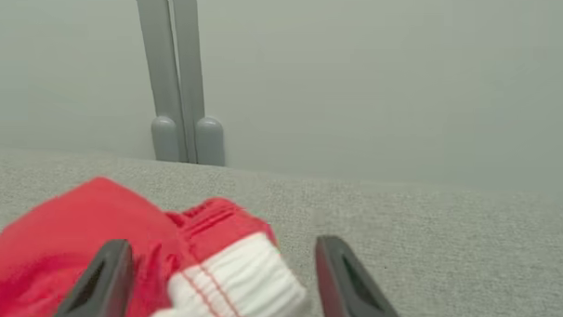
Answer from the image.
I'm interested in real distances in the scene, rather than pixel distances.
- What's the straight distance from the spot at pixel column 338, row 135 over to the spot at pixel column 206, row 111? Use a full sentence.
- The real-world distance between the spot at pixel column 338, row 135 and the spot at pixel column 206, row 111 is approximately 185mm.
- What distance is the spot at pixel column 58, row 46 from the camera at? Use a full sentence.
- Along the camera's viewing axis, the spot at pixel column 58, row 46 is 613mm out.
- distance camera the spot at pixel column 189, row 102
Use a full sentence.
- Seen from the camera, the spot at pixel column 189, row 102 lies at a depth of 649mm.
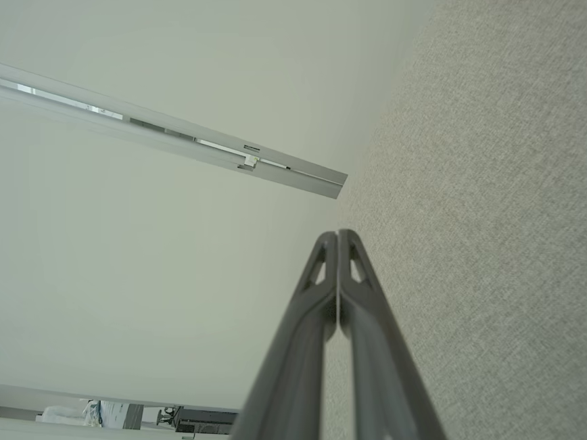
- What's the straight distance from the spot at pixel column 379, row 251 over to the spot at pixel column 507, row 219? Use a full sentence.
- The real-world distance between the spot at pixel column 379, row 251 and the spot at pixel column 507, row 219 is approximately 129mm.
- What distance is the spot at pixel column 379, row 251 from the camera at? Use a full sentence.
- Along the camera's viewing axis, the spot at pixel column 379, row 251 is 286mm out.
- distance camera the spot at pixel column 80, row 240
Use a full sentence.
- Seen from the camera, the spot at pixel column 80, row 240 lies at a depth of 886mm.
